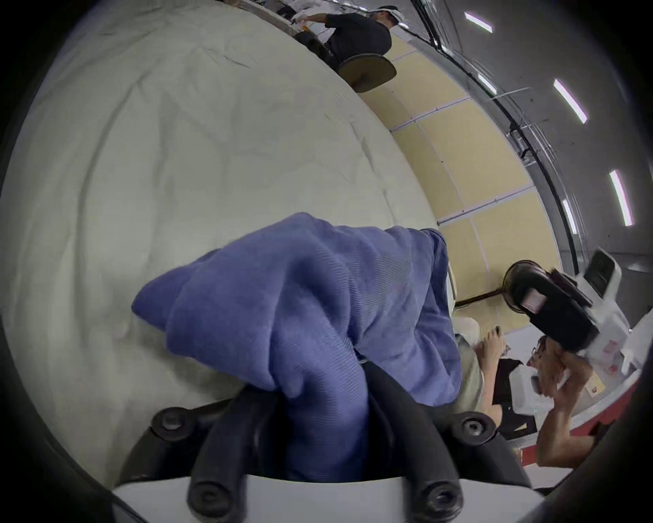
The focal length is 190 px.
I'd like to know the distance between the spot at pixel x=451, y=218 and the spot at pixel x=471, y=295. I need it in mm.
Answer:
611 millimeters
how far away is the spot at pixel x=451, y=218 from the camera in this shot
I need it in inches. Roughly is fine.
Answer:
50 inches
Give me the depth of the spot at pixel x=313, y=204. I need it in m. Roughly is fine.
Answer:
0.14 meters
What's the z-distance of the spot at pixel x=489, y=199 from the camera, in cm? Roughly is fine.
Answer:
107 centimeters
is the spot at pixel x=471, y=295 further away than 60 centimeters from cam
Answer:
Yep
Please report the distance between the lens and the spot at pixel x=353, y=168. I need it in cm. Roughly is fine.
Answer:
23 centimeters
